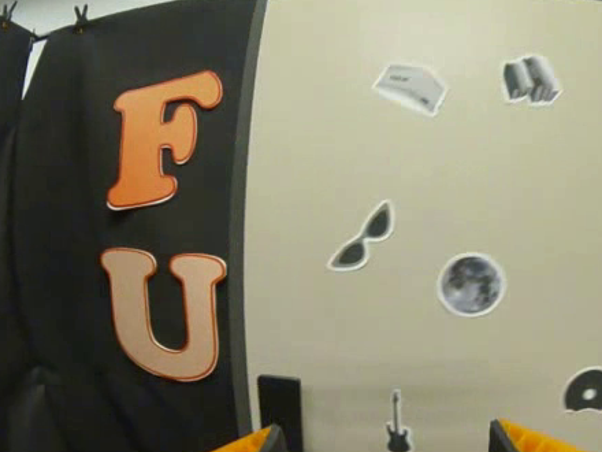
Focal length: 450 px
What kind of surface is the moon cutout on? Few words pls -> a plain beige panel
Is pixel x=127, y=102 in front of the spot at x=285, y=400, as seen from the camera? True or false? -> False
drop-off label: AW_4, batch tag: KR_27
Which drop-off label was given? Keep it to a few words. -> AW_4
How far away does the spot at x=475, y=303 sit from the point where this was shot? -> I'd estimate 24 cm.
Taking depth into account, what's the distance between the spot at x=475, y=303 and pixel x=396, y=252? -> About 6 cm.
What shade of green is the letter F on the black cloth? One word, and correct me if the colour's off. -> Orange
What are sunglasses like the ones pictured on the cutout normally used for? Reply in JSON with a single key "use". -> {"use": "shielding the eyes from bright sunlight"}
